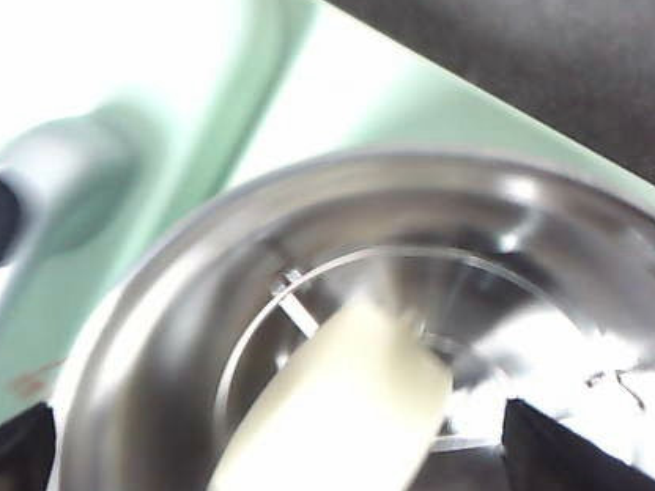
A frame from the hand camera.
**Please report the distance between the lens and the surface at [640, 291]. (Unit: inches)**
7.0 inches.

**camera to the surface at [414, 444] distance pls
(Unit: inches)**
6.3 inches.

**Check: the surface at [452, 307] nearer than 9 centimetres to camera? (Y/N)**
N.

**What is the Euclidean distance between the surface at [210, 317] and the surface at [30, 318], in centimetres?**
5.5 centimetres.

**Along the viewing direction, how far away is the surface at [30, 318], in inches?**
7.6 inches.

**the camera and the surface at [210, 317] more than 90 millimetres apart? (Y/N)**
Y.

